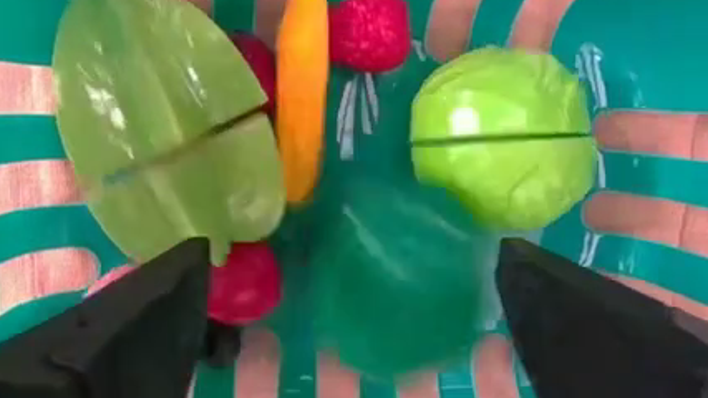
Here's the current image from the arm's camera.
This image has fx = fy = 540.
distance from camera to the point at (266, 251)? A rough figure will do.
It's roughly 143 mm from the lens.
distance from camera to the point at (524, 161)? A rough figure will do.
It's roughly 128 mm from the lens.
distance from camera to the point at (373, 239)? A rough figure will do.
It's roughly 128 mm from the lens.
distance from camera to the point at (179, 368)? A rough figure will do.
It's roughly 86 mm from the lens.
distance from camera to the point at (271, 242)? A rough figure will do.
It's roughly 158 mm from the lens.
